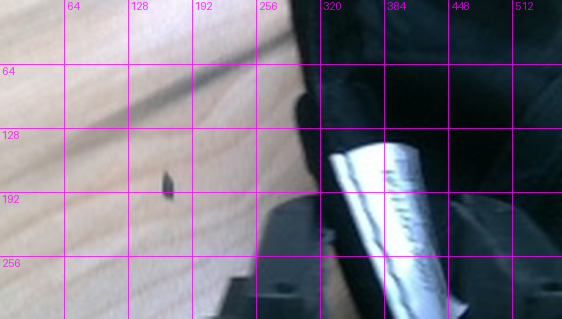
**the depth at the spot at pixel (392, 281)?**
Estimated at 9.0 centimeters.

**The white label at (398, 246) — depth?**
Looks like 9.2 centimeters.

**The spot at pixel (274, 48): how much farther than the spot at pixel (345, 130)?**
Roughly 7.6 centimeters.

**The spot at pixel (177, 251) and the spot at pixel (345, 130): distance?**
Approximately 5.9 centimeters.

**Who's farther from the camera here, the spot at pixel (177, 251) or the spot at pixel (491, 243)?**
The spot at pixel (177, 251) is more distant.

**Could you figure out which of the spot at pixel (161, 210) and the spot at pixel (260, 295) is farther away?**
I'd go with the spot at pixel (161, 210).

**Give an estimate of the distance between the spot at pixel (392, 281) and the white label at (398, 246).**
0.6 centimeters

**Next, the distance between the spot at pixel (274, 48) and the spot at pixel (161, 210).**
They're about 6.1 centimeters apart.

